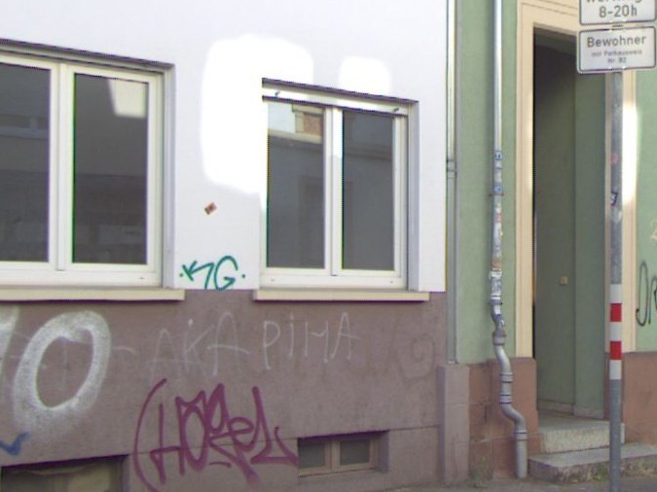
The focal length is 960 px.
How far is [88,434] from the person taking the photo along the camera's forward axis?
19.7 feet

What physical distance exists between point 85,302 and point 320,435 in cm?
202

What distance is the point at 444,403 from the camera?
7.36m

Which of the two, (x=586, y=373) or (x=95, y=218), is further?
(x=95, y=218)

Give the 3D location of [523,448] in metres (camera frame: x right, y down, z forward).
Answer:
(1.60, 1.60, 7.72)

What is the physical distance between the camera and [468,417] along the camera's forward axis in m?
7.53

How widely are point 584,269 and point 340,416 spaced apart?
3.21 metres

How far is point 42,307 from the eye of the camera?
5938 mm

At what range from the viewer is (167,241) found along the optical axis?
6332 mm

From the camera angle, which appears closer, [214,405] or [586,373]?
[214,405]

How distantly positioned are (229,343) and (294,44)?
208 cm

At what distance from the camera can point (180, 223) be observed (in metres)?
6.39

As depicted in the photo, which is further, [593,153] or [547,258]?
[547,258]

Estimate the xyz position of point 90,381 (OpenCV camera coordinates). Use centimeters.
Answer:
(-147, 81, 603)

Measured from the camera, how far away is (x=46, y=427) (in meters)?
5.84

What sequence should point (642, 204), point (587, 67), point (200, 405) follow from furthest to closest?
point (642, 204) > point (200, 405) > point (587, 67)

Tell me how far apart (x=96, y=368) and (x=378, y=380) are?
214 cm

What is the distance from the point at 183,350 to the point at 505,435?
9.23 ft

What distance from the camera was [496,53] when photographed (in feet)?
25.8

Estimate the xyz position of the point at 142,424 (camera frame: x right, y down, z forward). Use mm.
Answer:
(-1167, 1086, 6135)

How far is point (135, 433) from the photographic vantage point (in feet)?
20.0

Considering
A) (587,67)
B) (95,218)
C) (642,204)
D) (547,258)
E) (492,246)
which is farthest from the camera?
(95,218)

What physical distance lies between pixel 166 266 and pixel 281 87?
1.53m
